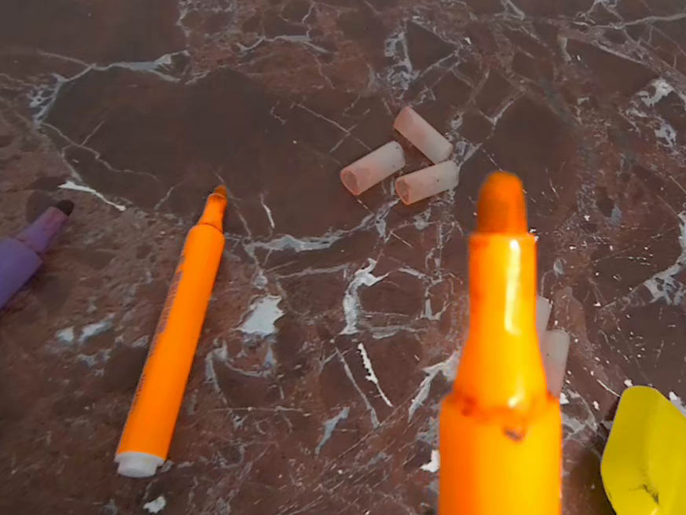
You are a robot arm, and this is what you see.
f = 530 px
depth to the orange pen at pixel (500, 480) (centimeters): 5.7
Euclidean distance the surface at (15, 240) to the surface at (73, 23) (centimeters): 13.4
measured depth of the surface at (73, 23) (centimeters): 33.0
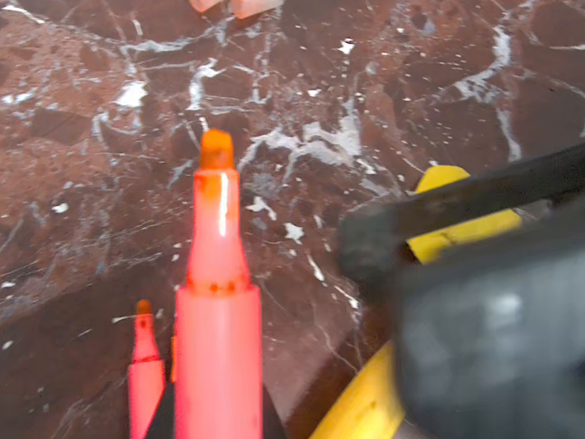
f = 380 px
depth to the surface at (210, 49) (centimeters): 24.8
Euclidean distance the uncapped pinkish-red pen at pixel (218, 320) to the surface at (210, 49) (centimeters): 22.7
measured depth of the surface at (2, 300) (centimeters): 16.2
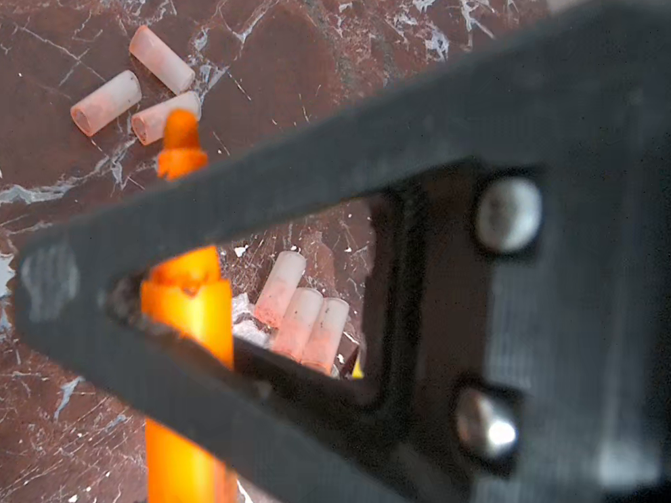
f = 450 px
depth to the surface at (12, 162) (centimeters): 18.5
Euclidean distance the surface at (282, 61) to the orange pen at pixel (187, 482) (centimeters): 27.2
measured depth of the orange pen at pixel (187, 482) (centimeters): 6.7
